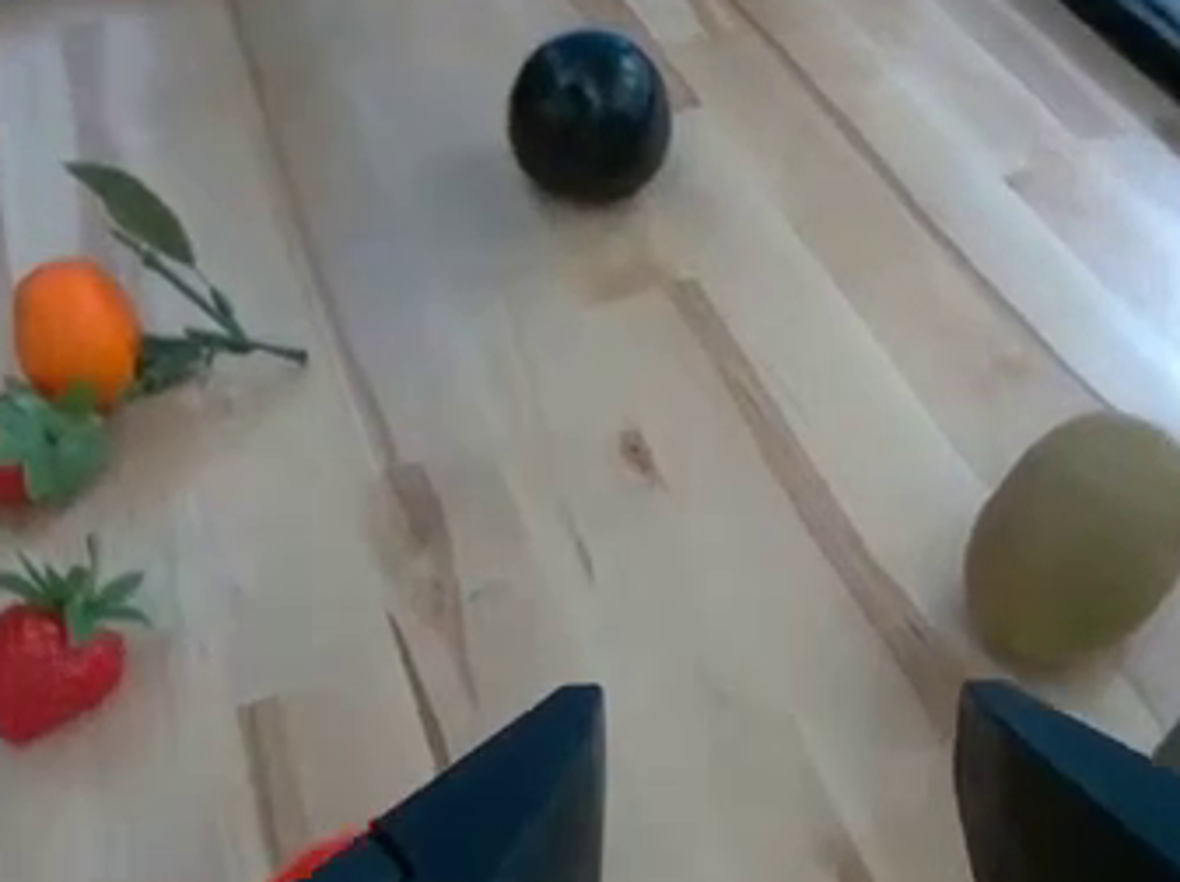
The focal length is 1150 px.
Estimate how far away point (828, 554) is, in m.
0.327
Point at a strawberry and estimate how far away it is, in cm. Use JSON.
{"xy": [54, 645], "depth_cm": 27.5}
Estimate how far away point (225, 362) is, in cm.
36.8
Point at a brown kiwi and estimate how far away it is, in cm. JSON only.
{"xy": [1080, 540], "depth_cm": 27.9}
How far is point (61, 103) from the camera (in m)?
0.454
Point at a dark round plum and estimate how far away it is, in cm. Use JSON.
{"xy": [590, 113], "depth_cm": 39.1}
